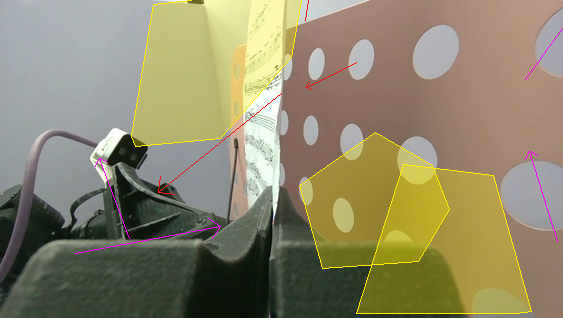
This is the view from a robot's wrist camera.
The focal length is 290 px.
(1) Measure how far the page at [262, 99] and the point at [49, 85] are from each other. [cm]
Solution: It's about 60.4cm.
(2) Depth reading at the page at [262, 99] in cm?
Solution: Looks like 13.9cm.
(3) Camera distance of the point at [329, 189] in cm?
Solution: 18.0cm from the camera.
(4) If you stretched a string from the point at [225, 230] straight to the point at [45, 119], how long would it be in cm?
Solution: The distance is about 63.5cm.
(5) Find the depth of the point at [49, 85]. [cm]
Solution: The camera is 54.0cm from the point at [49, 85].
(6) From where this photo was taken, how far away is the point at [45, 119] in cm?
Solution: Depth: 53.8cm.
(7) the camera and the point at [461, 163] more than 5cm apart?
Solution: yes
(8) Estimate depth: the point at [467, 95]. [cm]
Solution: Approximately 10.2cm.
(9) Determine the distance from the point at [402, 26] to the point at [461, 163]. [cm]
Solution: Just about 6.4cm.
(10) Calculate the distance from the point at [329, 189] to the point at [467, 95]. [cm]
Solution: About 9.6cm, straight-line.
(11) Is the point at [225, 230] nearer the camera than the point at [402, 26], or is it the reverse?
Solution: The point at [225, 230], I think.
